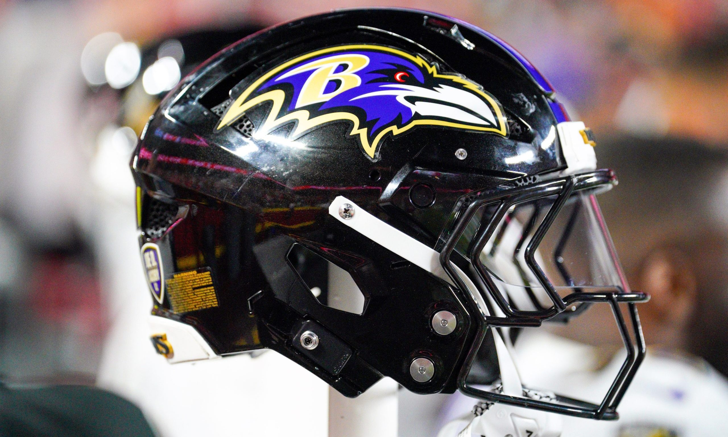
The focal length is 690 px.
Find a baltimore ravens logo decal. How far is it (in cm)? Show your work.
Pixel: (368, 95)
Edges: (243, 90), (498, 103)
Size in pixels = sqrt((498 - 243)**2 + (103 - 90)**2) = 255 px
Physical size ~ 15.5 cm
Distance = focal length * physical size / size in pixels = 690 * 15.5 / 255 = 41.9 cm
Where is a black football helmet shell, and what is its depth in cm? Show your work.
Pixel: (372, 205)
Edges: (135, 173), (608, 238)
Size in pixels = sqrt((608 - 135)**2 + (238 - 173)**2) = 477 px
Physical size ~ 29.1 cm
Distance = focal length * physical size / size in pixels = 690 * 29.1 / 477 = 42.1 cm
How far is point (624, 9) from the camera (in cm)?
57.8
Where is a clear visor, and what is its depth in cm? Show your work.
Pixel: (553, 255)
Edges: (459, 245), (616, 256)
Size in pixels = sqrt((616 - 459)**2 + (256 - 245)**2) = 157 px
Physical size ~ 11.1 cm
Distance = focal length * physical size / size in pixels = 690 * 11.1 / 157 = 48.8 cm
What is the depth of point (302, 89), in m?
0.42
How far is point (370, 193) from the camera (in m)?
0.40
